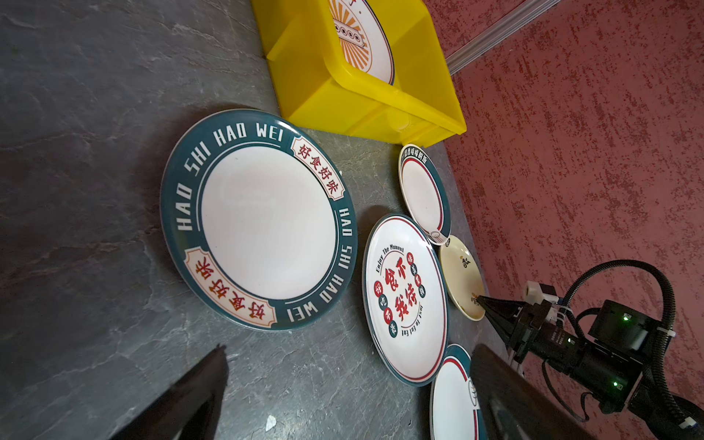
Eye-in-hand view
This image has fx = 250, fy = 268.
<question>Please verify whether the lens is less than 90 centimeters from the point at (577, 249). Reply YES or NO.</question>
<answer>YES.</answer>
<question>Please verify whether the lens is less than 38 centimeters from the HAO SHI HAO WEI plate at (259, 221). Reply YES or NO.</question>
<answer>YES.</answer>
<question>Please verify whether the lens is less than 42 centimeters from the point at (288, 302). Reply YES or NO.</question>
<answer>YES.</answer>
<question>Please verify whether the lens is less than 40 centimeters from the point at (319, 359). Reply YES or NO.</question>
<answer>YES.</answer>
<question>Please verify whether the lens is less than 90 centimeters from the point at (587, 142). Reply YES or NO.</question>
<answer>YES.</answer>
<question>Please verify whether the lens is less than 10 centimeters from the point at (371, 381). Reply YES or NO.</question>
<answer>NO.</answer>
